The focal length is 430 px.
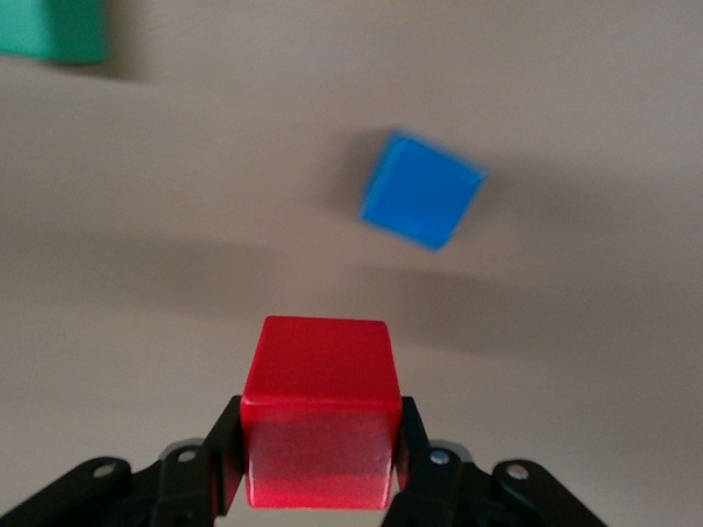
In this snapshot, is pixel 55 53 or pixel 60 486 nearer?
pixel 60 486

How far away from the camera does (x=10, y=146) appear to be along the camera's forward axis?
0.269 m

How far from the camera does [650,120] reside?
253 mm

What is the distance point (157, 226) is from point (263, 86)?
0.119 metres

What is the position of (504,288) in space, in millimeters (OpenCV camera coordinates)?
(106, 16, 300)

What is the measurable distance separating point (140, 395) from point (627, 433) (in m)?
0.404

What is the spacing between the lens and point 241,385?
1.111ft

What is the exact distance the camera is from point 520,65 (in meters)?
0.243

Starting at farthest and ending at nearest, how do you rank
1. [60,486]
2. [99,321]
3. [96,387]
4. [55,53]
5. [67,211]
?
[96,387] > [99,321] > [67,211] > [55,53] > [60,486]

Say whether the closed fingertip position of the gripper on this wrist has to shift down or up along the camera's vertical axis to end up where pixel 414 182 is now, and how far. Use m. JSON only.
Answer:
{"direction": "up", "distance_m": 0.104}

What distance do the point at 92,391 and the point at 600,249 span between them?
40.2 cm

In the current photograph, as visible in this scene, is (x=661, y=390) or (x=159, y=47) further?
(x=661, y=390)

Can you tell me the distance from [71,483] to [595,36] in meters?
0.304

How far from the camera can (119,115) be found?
25.9 centimetres

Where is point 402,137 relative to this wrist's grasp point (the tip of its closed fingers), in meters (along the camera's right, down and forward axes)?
(0.036, -0.127, 0.061)

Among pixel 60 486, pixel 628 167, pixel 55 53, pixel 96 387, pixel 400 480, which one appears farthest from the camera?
pixel 96 387

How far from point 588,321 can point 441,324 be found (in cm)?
10.7

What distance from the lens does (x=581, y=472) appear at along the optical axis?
0.368 meters

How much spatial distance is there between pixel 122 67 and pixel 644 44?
30.1 centimetres

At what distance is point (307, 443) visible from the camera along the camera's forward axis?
13.7 centimetres

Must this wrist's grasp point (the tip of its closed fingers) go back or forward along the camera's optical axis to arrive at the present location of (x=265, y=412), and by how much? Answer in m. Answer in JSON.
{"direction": "back", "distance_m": 0.032}

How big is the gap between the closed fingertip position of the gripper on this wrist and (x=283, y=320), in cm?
4.2

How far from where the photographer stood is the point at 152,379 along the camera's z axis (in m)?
0.339

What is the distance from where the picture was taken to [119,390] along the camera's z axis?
13.53 inches

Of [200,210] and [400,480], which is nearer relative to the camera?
[400,480]

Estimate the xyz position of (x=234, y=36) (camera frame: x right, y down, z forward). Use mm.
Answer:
(-68, -131, 241)

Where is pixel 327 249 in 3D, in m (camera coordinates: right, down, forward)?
(-0.018, -0.011, 0.291)
